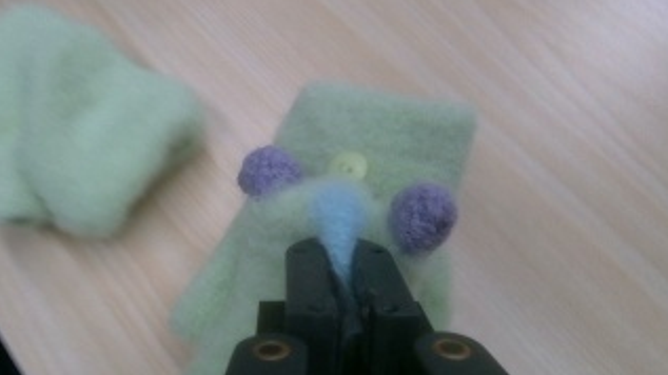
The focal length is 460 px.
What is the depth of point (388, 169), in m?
0.140
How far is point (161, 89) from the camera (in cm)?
18.0
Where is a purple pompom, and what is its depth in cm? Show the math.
Position in the image: (268, 171)
Endpoints: (239, 180), (294, 159)
Size in the image = sqrt((294 - 239)**2 + (180 - 159)**2) = 59 px
Real size ~ 1.7 cm
Distance from the camera = focal length * real size / size in the image = 460 * 1.7 / 59 = 13.3 cm
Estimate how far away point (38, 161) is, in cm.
16.0
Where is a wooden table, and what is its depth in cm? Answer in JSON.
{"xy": [580, 150], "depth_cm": 18.6}
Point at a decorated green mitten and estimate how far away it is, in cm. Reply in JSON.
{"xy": [371, 159], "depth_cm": 14.3}
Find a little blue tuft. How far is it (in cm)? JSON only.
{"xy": [340, 218], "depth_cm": 11.1}
